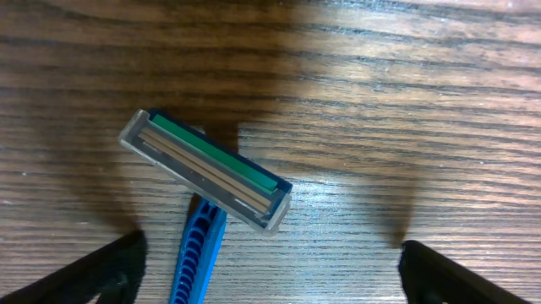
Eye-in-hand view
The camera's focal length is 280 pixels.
What's the depth to the point at x=46, y=83? Roughly is fine.
Answer:
~0.07 m
Work out how far the point at x=70, y=179 is from the point at x=46, y=83. Roughly is fine.
Answer:
~0.03 m
If I'm looking through this camera, how far away is the point at x=116, y=24? Roughly is fine.
Answer:
~0.06 m
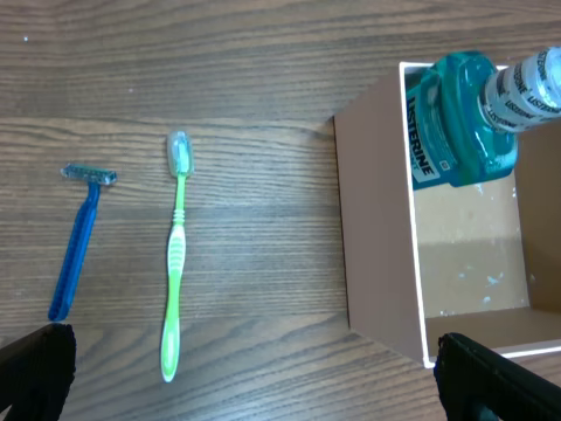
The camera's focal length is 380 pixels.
What's the depth to the point at x=310, y=131? Roughly is fine.
Answer:
~0.33 m
Work out how far the point at x=200, y=213 is from the point at x=279, y=151. Roughly is fine.
Answer:
~0.08 m
If I'm looking through this camera, how far away is the point at x=264, y=83? Roughly is fine.
Answer:
~0.32 m
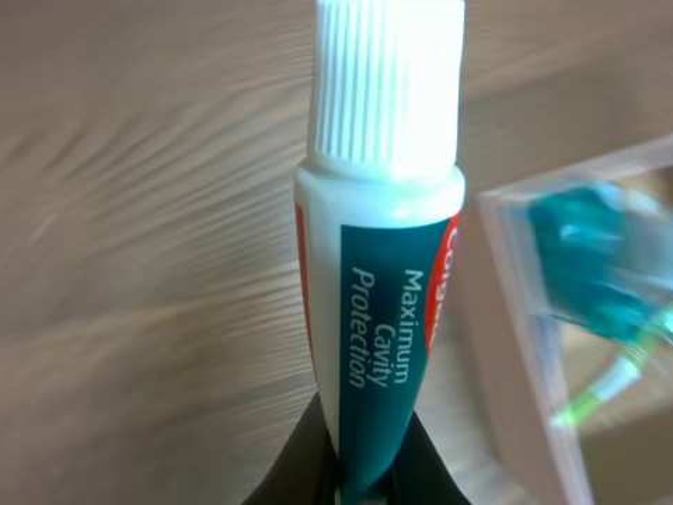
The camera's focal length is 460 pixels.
What's the depth to the point at x=248, y=77? Roughly is fine.
Answer:
~0.31 m
Work out how far the point at x=89, y=358 is from the point at x=258, y=87. Roughly is fine.
Answer:
~0.20 m
If I'm looking through this camera, how far away is the point at x=89, y=358? Roughly is fine.
Answer:
~0.29 m
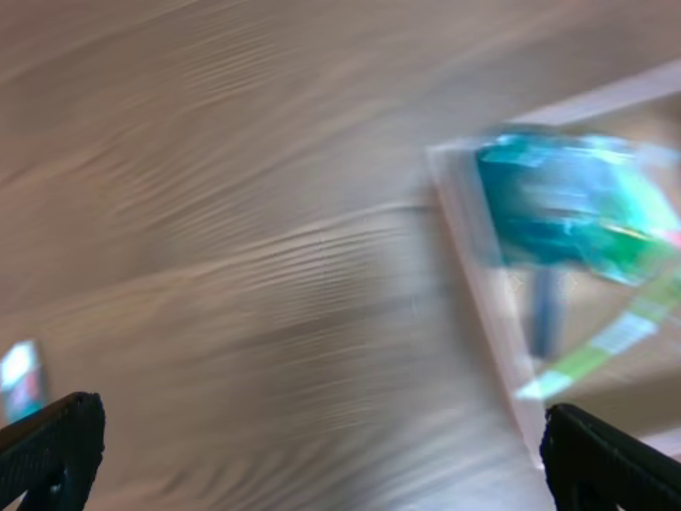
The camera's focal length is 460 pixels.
What's the depth to the point at x=548, y=107? Roughly is fine.
Answer:
~0.36 m
Work out how far the point at x=454, y=342 is from the point at x=190, y=356. Roughly is fine.
Answer:
~0.21 m
If I'm looking through this camera, how far away is the point at x=206, y=24? Roughly is fine.
Answer:
~0.38 m
